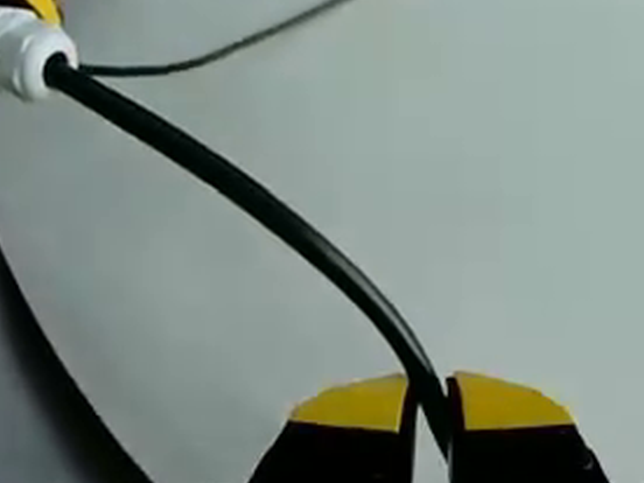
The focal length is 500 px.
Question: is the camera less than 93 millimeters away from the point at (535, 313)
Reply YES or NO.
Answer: NO

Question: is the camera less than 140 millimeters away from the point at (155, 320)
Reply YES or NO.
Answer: NO

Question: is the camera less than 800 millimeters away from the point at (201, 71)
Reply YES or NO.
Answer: YES

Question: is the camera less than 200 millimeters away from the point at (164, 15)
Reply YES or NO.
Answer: NO

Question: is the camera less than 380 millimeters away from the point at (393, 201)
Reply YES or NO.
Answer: YES

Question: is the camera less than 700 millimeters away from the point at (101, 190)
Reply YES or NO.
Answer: YES

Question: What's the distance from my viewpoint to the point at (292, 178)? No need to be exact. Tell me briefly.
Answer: In camera coordinates, the point at (292, 178) has a depth of 291 millimeters.

